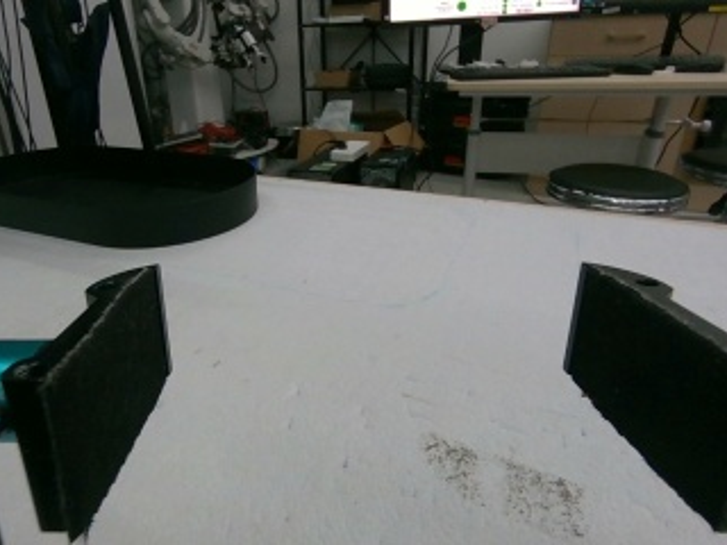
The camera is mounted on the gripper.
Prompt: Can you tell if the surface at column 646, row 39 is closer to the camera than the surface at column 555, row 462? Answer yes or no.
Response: No

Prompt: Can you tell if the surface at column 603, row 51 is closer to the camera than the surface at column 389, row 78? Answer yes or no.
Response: Yes

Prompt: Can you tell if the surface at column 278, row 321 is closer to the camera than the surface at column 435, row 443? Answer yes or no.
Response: No

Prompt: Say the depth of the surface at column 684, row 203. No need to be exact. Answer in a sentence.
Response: The depth is 47 inches.

